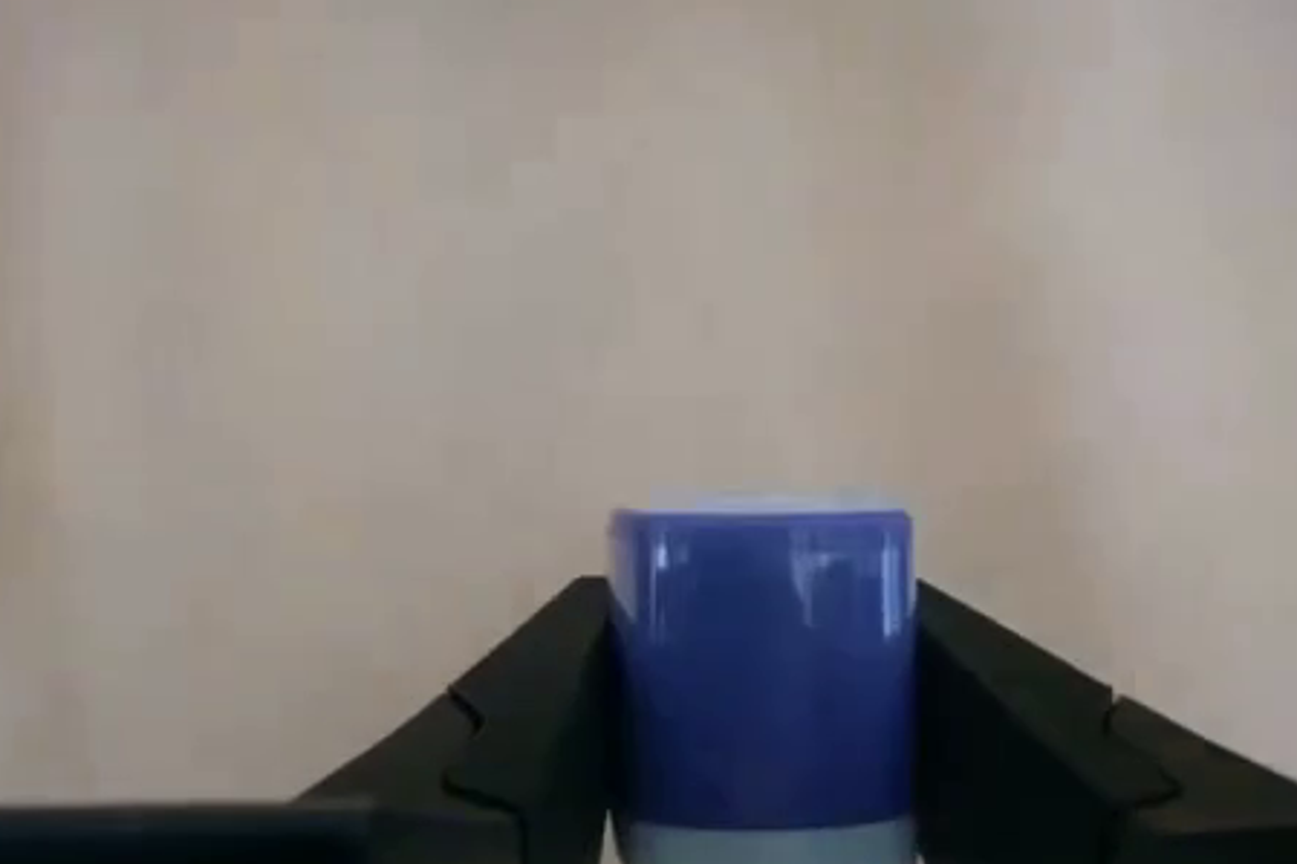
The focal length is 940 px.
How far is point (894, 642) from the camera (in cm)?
8.6
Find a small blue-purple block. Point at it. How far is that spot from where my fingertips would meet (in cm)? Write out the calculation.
Where the fingertips would meet: at (748, 614), depth ~ 10.9 cm
Small blue-purple block: at (761, 668), depth ~ 8.3 cm
Forward = object depth - fingertip depth = 8.3 - 10.9 = -2.6 cm
Right of the fingertips ~ -0.1 cm
Down from the fingertips ~ 0.0 cm
Distance = sqrt(forward**2 + right**2 + down**2) = sqrt((-2.6)**2 + (-0.1)**2 + 0.0**2) = 2.6 cm
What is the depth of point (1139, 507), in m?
0.168
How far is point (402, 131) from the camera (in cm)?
16.3
